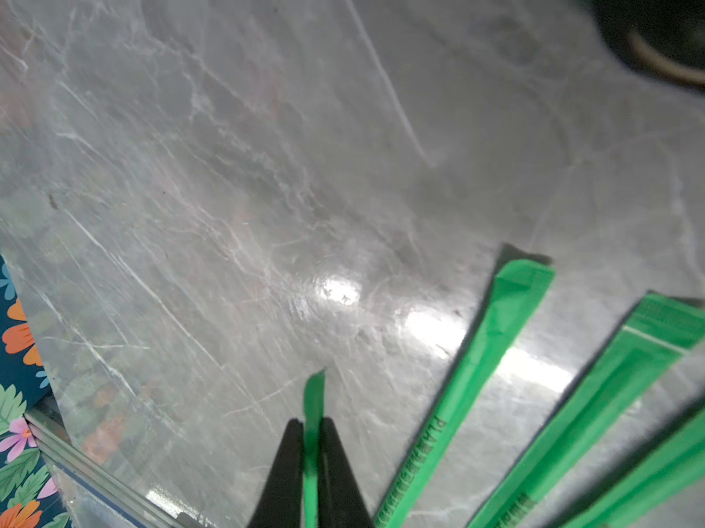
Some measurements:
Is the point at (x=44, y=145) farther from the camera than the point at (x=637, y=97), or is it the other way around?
the point at (x=44, y=145)
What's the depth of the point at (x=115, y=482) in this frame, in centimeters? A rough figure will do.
approx. 28 centimetres
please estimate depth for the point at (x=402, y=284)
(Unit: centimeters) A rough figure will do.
approx. 11 centimetres
